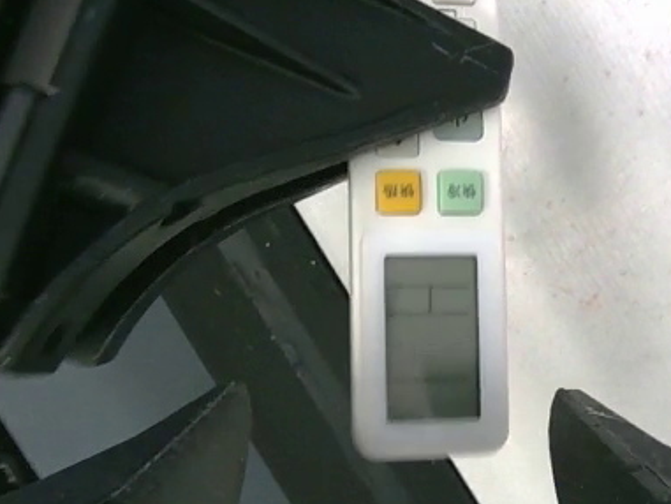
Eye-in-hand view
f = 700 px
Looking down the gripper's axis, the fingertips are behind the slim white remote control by 33 mm.
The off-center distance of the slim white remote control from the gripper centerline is 7 mm right.
